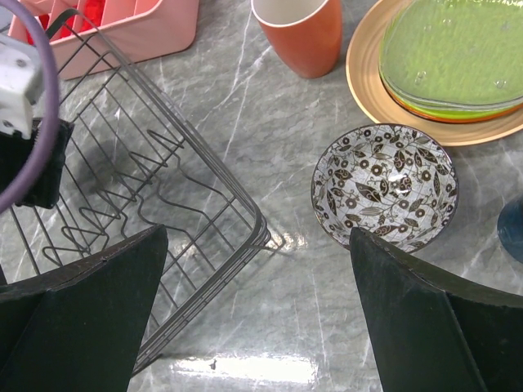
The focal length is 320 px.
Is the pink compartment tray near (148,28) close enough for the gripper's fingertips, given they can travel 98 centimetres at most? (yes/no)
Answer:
yes
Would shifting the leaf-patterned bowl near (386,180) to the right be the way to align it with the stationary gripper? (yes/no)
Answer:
no
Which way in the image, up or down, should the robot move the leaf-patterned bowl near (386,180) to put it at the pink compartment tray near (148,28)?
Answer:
up
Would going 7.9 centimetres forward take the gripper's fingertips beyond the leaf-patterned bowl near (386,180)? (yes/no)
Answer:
no
